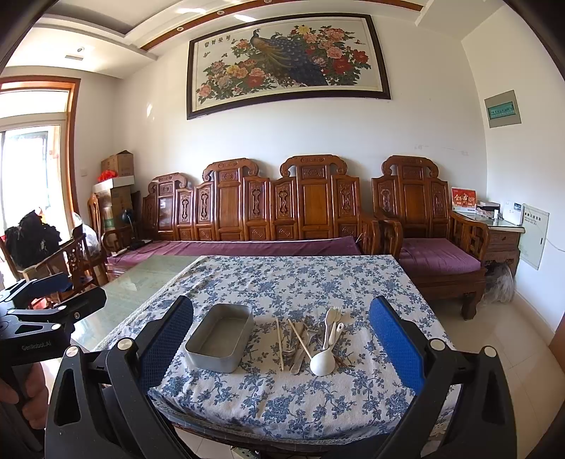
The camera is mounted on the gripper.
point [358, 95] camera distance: 138.7 cm
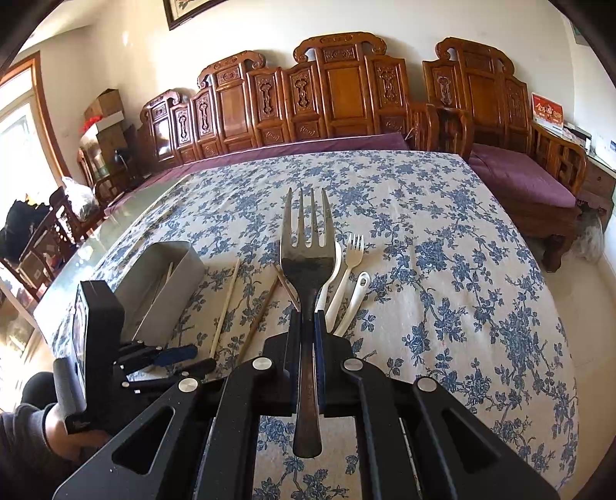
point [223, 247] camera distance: 40.1 cm
